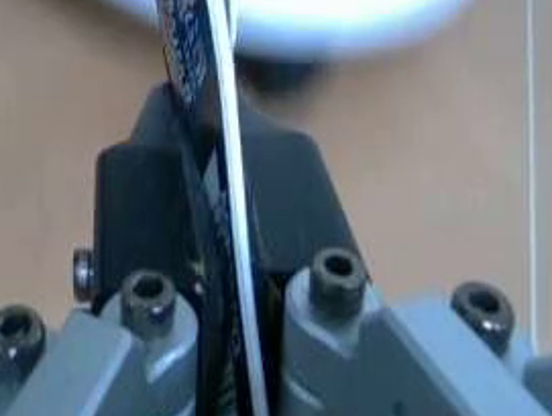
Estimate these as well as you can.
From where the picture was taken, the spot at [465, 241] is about 18 inches away.
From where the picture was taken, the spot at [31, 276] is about 14 inches away.
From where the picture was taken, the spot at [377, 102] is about 20 inches away.
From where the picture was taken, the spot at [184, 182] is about 4 inches away.
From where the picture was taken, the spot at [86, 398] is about 3 inches away.
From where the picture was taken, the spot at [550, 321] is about 18 inches away.
